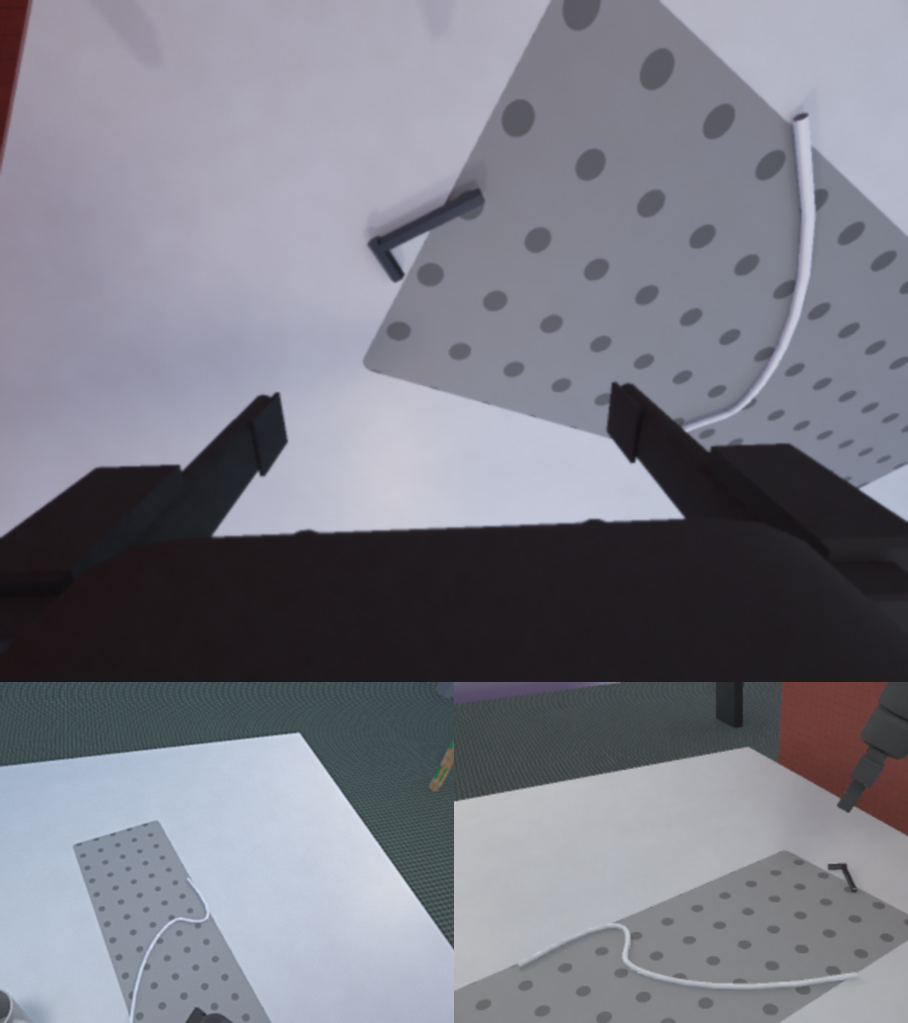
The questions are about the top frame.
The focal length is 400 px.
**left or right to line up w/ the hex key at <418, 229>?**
left

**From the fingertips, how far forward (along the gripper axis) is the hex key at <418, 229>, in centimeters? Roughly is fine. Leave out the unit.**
10

